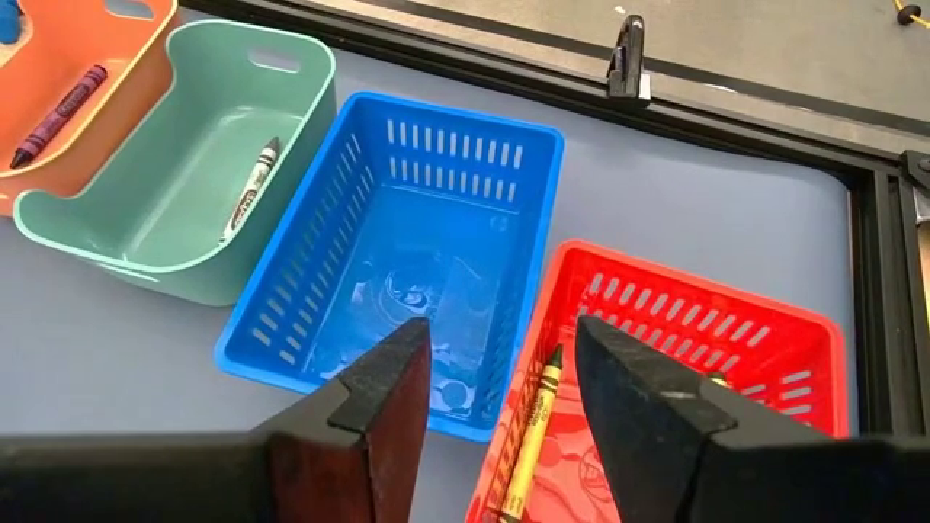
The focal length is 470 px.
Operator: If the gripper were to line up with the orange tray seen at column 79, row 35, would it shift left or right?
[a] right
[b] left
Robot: b
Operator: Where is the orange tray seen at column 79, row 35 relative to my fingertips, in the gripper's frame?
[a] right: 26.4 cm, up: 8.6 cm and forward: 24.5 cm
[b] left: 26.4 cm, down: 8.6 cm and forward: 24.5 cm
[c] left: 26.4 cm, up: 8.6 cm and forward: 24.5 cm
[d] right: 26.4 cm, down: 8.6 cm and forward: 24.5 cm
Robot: c
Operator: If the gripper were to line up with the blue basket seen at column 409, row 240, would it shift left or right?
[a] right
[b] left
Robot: b
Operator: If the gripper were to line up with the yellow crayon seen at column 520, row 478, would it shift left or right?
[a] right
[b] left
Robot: a
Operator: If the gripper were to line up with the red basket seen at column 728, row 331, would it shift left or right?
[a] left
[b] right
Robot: b
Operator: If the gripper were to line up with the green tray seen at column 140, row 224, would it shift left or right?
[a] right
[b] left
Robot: b
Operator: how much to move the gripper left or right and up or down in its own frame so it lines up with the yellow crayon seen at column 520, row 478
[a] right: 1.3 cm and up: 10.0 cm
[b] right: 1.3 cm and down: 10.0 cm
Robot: b
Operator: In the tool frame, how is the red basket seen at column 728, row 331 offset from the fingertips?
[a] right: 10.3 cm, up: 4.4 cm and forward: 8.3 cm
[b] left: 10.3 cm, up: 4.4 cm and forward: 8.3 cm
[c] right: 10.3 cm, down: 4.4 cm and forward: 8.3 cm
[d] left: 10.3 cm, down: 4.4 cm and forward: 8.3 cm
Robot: c
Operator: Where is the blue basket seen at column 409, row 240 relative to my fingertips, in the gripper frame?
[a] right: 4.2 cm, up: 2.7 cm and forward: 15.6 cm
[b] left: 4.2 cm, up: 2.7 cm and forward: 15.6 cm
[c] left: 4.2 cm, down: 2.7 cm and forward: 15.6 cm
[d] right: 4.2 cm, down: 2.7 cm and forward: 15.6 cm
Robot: c
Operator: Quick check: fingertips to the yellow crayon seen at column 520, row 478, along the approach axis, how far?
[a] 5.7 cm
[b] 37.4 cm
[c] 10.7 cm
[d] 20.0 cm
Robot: a
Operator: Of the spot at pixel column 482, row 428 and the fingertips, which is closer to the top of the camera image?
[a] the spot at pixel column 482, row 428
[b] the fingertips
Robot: b
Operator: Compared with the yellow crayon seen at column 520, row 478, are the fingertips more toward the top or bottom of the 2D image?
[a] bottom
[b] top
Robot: b
